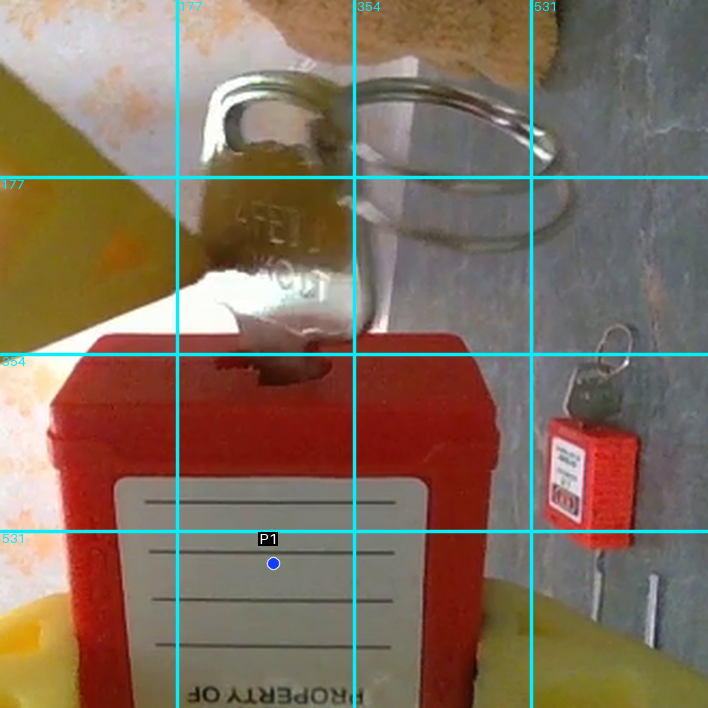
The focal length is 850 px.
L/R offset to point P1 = 0.1 centimeters to the left
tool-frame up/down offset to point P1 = 2.1 centimeters up
